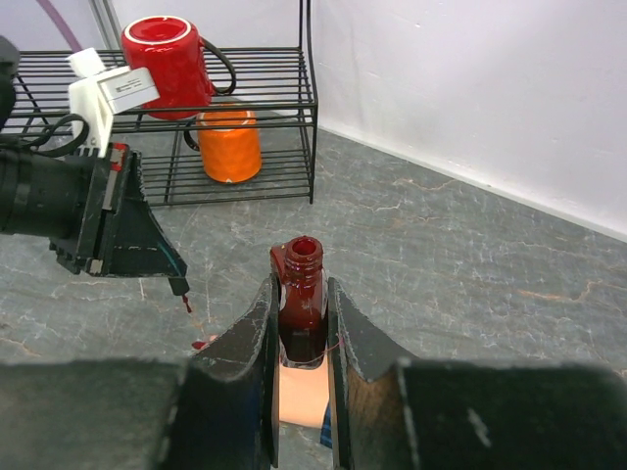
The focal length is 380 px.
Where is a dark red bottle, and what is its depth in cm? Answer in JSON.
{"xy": [295, 259], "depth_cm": 12.1}
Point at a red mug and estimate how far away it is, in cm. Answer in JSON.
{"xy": [167, 44], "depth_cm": 39.6}
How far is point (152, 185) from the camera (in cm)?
57.7
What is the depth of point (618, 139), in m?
0.501
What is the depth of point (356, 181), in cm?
60.7
